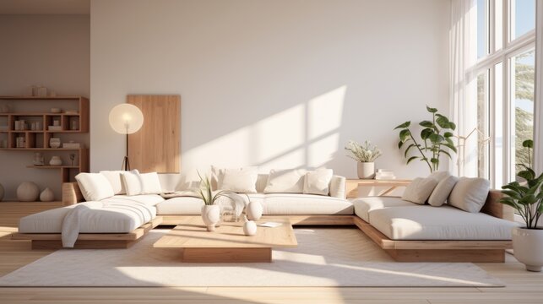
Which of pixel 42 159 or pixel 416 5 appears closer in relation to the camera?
pixel 416 5

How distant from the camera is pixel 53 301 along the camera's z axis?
3000 millimetres

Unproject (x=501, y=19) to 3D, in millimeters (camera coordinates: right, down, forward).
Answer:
(3028, -1742, 6172)

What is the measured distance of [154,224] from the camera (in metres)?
5.30

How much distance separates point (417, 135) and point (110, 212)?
4915mm

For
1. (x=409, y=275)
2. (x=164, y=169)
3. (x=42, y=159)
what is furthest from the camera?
(x=42, y=159)

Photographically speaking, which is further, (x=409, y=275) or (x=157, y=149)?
(x=157, y=149)

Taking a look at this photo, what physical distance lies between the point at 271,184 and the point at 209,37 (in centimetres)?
262

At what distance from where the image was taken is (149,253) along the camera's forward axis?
4.41 metres

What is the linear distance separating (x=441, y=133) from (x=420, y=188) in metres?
2.40

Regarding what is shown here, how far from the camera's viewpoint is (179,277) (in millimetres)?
3551

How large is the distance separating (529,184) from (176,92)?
207 inches

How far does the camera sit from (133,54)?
24.5 ft

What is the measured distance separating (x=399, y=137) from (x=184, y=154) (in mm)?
3433

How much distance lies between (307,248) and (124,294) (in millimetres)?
2080

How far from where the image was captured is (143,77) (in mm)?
7473

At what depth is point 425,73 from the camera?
750 cm

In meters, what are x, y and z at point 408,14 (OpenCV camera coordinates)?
(2.20, -2.20, 7.52)

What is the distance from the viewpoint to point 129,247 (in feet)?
15.4

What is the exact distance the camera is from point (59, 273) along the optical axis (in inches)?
145

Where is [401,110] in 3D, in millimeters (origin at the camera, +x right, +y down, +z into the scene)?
(2079, -668, 7484)

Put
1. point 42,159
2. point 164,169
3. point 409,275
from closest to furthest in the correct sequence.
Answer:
point 409,275 → point 164,169 → point 42,159

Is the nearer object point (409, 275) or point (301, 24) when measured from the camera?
point (409, 275)
